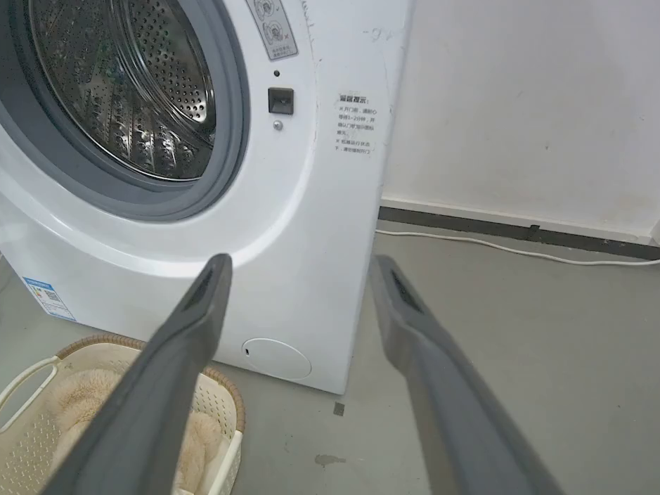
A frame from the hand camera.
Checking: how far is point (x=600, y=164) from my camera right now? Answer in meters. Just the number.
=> 0.785
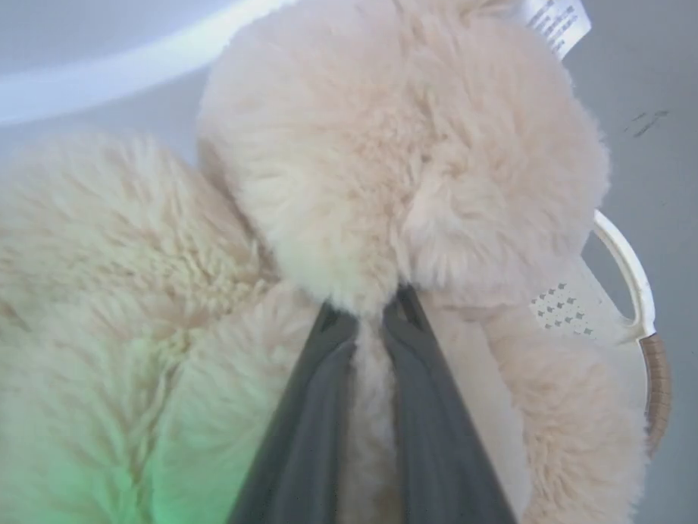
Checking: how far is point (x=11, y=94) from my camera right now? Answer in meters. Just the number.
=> 0.185
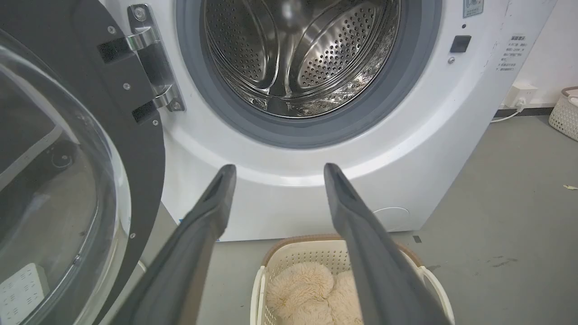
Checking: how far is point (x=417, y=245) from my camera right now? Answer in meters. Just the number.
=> 0.572
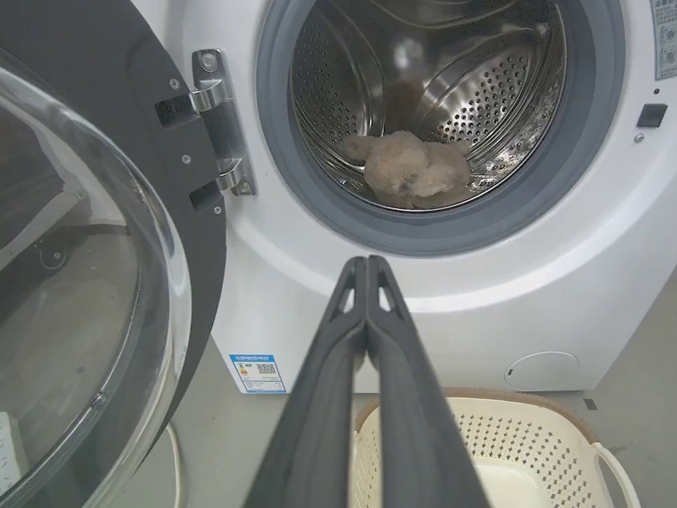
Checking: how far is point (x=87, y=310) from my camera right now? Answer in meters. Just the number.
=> 0.276
